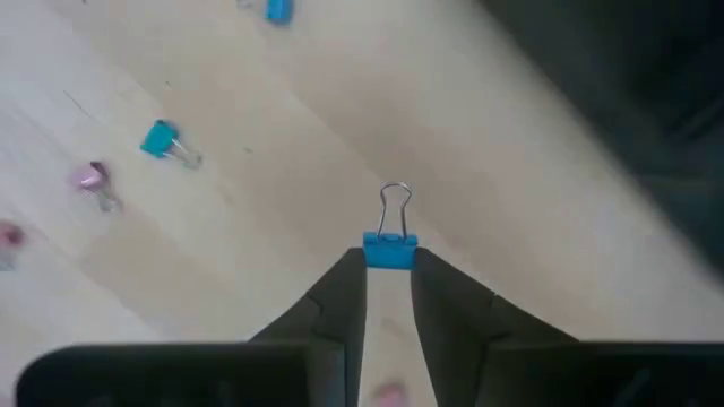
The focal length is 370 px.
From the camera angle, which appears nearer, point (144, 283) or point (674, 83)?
point (674, 83)

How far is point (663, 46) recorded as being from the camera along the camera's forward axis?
150mm

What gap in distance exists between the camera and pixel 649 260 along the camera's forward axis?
0.581 feet

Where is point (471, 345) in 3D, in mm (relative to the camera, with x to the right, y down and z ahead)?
(22, 28, 71)

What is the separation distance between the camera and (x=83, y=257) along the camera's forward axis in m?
0.19

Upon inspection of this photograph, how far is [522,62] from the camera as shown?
16.1cm

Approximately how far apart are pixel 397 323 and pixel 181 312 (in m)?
0.12

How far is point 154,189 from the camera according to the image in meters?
0.18

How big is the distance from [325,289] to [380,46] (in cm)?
12.6

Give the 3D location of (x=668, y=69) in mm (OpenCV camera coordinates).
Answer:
(128, -56, 152)

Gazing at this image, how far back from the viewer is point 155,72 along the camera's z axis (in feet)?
0.56

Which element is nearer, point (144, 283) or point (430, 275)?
point (430, 275)

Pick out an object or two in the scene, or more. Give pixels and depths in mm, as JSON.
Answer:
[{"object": "small blue binder clip", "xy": [389, 251], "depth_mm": 102}]

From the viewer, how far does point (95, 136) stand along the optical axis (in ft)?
0.59

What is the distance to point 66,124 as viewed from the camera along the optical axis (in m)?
0.18

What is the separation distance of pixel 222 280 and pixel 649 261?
0.702ft

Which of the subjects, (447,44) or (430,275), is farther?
(447,44)

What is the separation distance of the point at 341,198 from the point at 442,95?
67mm
